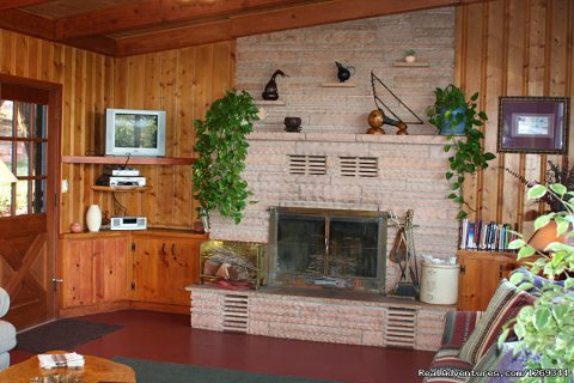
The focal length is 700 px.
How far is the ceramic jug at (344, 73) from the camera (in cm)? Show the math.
Opposite edges: (339, 62), (339, 82)
Physical size ≈ 18.7 cm
Size in the image = 82 - 62 = 20 px
Depth = focal length * physical size / size in the image = 700 * 18.7 / 20 = 654.5 cm
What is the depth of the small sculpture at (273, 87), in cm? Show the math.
Opposite edges: (281, 70), (267, 100)
Physical size ≈ 31.7 cm
Size in the image = sqrt((281 - 267)^2 + (100 - 70)^2) = 33 px
Depth = focal length * physical size / size in the image = 700 * 31.7 / 33 = 672.4 cm
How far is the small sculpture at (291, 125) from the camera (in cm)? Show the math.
Opposite edges: (283, 124), (301, 124)
Physical size ≈ 16.4 cm
Size in the image = 301 - 283 = 18 px
Depth = focal length * physical size / size in the image = 700 * 16.4 / 18 = 637.8 cm
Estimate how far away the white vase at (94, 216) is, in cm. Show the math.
Opposite edges: (93, 204), (93, 232)
Physical size ≈ 27.7 cm
Size in the image = 232 - 204 = 28 px
Depth = focal length * physical size / size in the image = 700 * 27.7 / 28 = 692.5 cm
